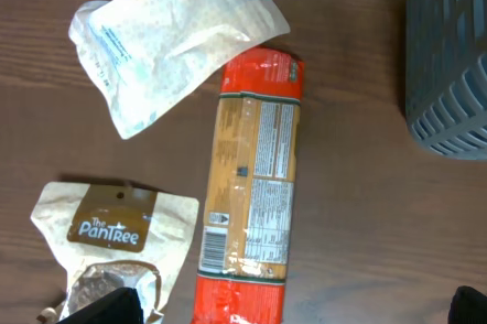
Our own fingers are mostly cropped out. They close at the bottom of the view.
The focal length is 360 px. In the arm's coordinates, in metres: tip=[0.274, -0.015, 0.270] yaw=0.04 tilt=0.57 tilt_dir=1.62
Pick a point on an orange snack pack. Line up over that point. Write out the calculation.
Orange snack pack: at (249, 193)
Spot straight below the gripper: (285, 245)
Gap right in the image ≈ -0.036 m
Gap up in the image ≈ 0.050 m
Image right, in the arm's axes = (cos(yaw), sin(yaw)) = (cos(0.04), sin(0.04)) = (0.999, 0.040)
Image up, in the arm's axes = (-sin(yaw), cos(yaw)) = (-0.040, 0.999)
Move = gap right × image right + gap up × image up = -0.036 × (0.999, 0.040) + 0.050 × (-0.040, 0.999) = (-0.038, 0.049) m
Goal = tip + move = (0.274, -0.015) + (-0.038, 0.049) = (0.236, 0.034) m
Distance to move = √((-0.038)² + 0.049²) = 0.062 m
Already lined up (within 0.02 m)? 0.062 ≥ 0.02, so no
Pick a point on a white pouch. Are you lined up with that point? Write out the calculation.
White pouch: at (168, 55)
Spot straight below the gripper: (285, 245)
Gap right in the image ≈ -0.121 m
Gap up in the image ≈ 0.192 m
Image right, in the arm's axes = (cos(yaw), sin(yaw)) = (cos(0.04), sin(0.04)) = (0.999, 0.040)
Image up, in the arm's axes = (-sin(yaw), cos(yaw)) = (-0.040, 0.999)
Move = gap right × image right + gap up × image up = -0.121 × (0.999, 0.040) + 0.192 × (-0.040, 0.999) = (-0.129, 0.187) m
Goal = tip + move = (0.274, -0.015) + (-0.129, 0.187) = (0.145, 0.172) m
Distance to move = √((-0.129)² + 0.187²) = 0.227 m
Lined up (within 0.02 m)? 0.227 ≥ 0.02, so no
